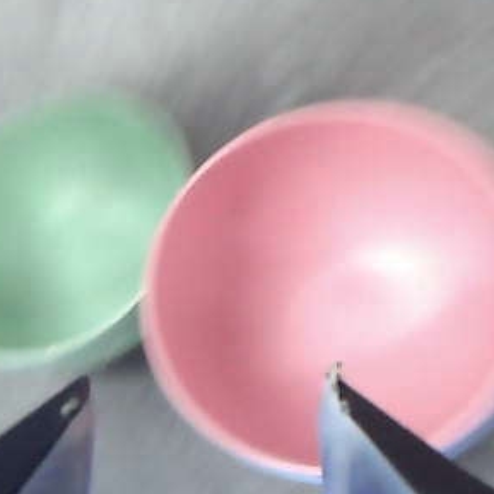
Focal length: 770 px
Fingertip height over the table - 23.6 cm.
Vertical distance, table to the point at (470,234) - 5.8 cm.
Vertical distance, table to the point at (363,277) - 1.7 cm.
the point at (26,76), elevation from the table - 0.0 cm.
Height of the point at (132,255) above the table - 0.0 cm.
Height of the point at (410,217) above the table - 4.3 cm.
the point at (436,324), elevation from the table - 2.4 cm.
